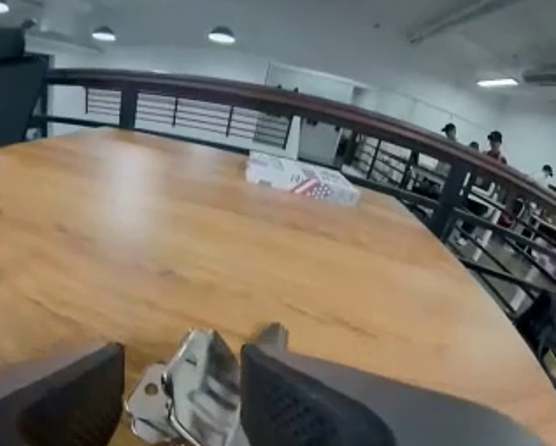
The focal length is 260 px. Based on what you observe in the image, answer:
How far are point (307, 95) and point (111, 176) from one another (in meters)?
0.76

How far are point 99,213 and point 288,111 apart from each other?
81.0 cm

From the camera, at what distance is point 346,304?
0.987 ft

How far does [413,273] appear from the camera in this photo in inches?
17.05

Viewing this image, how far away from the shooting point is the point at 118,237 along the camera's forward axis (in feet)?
0.88

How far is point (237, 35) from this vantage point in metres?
5.52

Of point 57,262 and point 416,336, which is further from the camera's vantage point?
point 416,336

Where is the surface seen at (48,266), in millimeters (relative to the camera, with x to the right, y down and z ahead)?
(-210, 44, 185)

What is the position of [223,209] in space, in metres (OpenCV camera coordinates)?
(-0.088, -0.022, 0.433)

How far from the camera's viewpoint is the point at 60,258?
0.20 m

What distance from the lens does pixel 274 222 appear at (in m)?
0.45

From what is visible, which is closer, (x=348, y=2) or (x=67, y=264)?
(x=67, y=264)

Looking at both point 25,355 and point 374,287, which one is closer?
point 25,355

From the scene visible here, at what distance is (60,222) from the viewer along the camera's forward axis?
25.1cm

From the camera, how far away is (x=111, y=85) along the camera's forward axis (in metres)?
0.89

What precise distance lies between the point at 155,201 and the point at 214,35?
648.3 cm

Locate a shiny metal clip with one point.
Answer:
[211, 439]

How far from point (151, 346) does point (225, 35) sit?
6.70 meters
